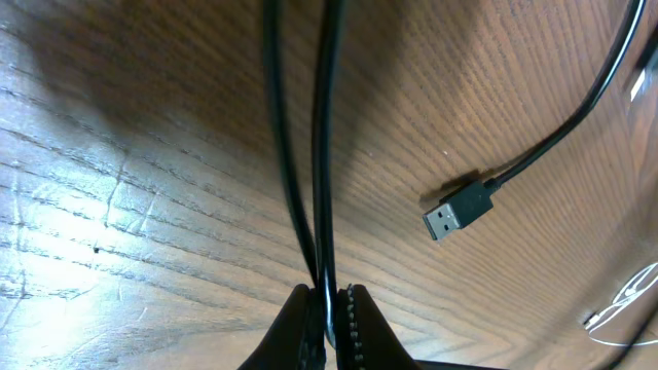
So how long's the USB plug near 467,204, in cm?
3.7 cm
